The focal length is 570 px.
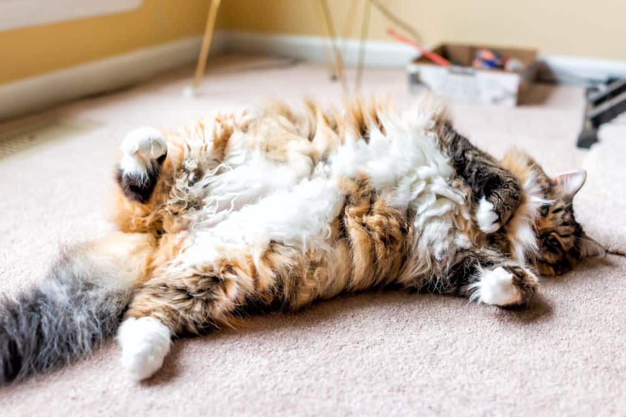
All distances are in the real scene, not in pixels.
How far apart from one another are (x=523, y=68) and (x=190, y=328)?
243 cm

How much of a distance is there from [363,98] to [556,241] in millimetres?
630

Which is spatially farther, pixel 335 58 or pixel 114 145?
pixel 335 58

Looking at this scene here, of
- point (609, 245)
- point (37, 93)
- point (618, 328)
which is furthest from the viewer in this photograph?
point (37, 93)

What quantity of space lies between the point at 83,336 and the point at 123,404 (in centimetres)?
18

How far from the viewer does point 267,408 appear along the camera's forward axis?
101 centimetres

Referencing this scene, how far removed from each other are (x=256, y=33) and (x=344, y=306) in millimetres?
2867

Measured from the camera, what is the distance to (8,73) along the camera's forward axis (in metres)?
2.43

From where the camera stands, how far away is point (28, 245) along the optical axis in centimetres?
152

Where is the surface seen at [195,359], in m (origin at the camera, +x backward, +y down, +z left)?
(-1.13, 0.30, 0.23)

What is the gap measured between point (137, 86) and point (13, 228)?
1.59m

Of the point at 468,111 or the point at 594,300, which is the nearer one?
the point at 594,300

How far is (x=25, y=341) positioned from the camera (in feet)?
3.33

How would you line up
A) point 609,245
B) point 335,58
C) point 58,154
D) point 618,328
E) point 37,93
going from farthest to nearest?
1. point 335,58
2. point 37,93
3. point 58,154
4. point 609,245
5. point 618,328

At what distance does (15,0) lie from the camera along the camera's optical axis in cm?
227

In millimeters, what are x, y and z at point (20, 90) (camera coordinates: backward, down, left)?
(-2477, -517, 1281)

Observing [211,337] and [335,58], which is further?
[335,58]

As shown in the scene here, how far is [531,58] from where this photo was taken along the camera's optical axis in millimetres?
3054

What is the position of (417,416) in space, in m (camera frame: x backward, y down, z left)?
(-1.01, 0.37, -0.18)

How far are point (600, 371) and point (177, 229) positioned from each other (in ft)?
3.08

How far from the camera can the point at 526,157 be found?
158 centimetres

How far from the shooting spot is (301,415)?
1.00m

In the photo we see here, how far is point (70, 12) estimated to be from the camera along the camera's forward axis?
258 cm
